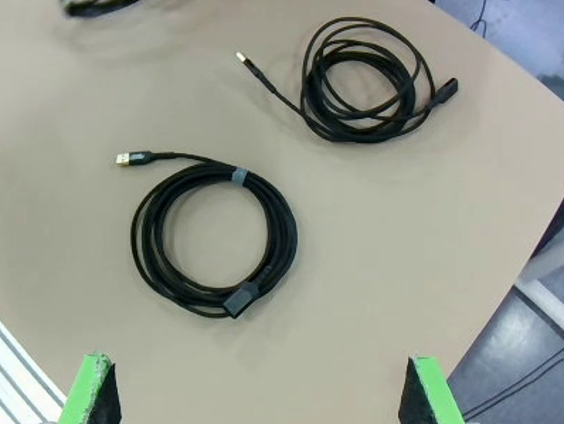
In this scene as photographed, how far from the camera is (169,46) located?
1.799 feet

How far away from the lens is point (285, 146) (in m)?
0.508

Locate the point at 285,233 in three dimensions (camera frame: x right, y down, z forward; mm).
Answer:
(3, 19, 460)

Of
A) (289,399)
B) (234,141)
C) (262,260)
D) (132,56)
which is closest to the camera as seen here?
(289,399)

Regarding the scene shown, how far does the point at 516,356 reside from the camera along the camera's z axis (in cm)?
130.0

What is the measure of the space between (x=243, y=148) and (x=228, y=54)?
0.392 feet

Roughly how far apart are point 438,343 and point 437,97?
0.254m

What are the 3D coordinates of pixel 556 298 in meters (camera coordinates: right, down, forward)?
(0.801, 0.239, 1.331)

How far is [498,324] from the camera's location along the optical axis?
52.52 inches

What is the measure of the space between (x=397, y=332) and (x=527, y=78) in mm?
349

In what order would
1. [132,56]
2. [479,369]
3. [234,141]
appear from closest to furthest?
[234,141] → [132,56] → [479,369]

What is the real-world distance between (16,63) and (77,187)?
199 mm

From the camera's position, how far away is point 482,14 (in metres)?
1.751

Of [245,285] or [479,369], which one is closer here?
[245,285]

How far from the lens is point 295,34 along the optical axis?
0.560 m

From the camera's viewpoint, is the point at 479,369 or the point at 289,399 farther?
the point at 479,369

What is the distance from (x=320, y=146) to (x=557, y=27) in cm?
178.2

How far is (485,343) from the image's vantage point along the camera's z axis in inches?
51.69

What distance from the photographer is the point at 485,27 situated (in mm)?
1732

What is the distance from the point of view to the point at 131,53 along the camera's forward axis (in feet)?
1.784

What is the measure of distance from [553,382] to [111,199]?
4.362 ft

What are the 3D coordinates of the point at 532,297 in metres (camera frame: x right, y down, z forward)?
(0.717, 0.233, 1.331)
